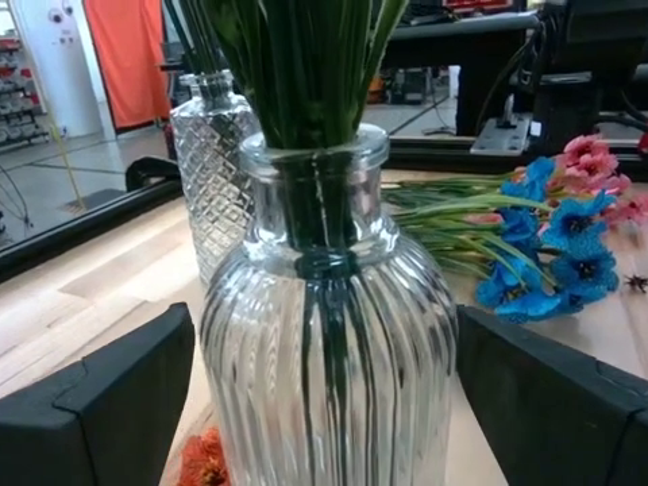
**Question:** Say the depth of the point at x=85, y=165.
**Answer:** 4085 millimetres

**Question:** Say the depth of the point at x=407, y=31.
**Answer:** 770 millimetres

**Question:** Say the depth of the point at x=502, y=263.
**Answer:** 242 millimetres

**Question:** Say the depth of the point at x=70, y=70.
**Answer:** 4995 millimetres

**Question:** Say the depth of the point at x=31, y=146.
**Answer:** 4594 millimetres

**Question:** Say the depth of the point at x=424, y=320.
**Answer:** 94 millimetres

